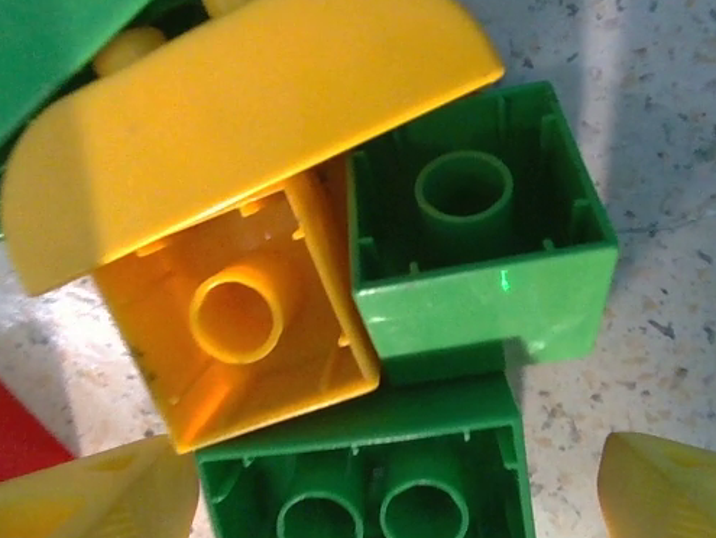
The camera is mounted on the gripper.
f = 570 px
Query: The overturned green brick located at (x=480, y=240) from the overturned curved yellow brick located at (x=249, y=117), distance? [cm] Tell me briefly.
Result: Approximately 3.3 cm.
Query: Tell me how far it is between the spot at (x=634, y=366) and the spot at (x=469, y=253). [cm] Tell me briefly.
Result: I get 4.6 cm.
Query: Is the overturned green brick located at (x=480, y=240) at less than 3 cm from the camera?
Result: No.
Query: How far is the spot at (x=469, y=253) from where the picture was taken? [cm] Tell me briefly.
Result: I'd say 7.5 cm.
